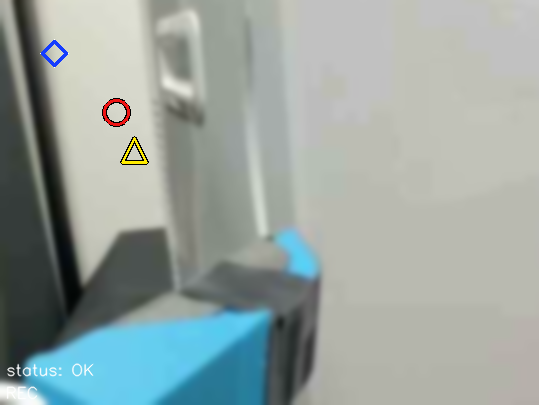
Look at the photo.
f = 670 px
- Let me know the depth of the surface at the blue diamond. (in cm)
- 143 centimeters
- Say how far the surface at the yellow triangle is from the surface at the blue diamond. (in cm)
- 27 centimeters
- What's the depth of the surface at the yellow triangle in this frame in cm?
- 148 centimeters
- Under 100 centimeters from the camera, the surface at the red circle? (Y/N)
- N
